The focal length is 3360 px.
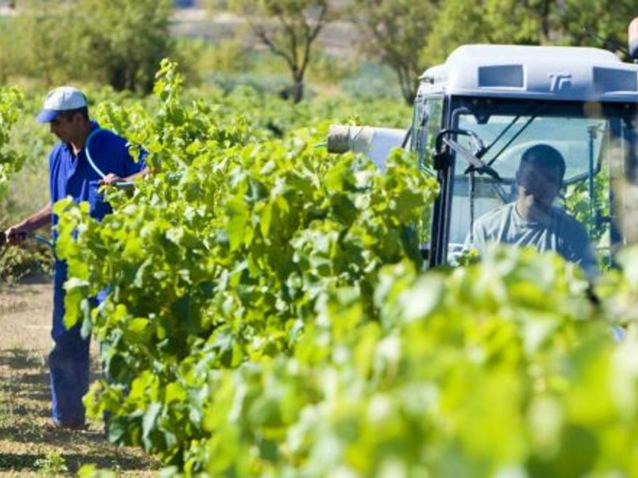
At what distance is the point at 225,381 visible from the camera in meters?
7.65

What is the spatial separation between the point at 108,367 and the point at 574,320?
4750 mm

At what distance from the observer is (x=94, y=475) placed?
28.5 ft

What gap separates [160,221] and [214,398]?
269cm

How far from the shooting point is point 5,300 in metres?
32.7

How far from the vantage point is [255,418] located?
7.12 meters

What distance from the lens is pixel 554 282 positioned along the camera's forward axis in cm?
749

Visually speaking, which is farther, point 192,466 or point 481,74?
point 481,74

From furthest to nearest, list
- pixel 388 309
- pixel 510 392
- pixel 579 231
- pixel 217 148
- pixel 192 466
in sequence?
pixel 217 148, pixel 579 231, pixel 192 466, pixel 388 309, pixel 510 392

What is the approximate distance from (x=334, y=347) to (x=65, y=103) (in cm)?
1117

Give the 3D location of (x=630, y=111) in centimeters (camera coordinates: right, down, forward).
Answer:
(135, -55, 1458)

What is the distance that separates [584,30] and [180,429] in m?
7.54

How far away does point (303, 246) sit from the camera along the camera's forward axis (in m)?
10.8

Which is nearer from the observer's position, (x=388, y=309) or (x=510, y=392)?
(x=510, y=392)

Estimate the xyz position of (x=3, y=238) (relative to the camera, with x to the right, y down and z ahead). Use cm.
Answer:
(-165, 0, 1759)

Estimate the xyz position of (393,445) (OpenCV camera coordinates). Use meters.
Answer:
(0.12, 0.34, 5.46)

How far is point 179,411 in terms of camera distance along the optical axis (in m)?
11.0

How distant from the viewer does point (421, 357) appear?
5.71 meters

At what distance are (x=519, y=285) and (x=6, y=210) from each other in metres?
27.6

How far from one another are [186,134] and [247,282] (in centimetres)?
822

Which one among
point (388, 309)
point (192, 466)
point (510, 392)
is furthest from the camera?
point (192, 466)

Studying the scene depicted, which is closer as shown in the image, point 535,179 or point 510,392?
point 510,392

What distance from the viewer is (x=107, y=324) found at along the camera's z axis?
11.4 metres
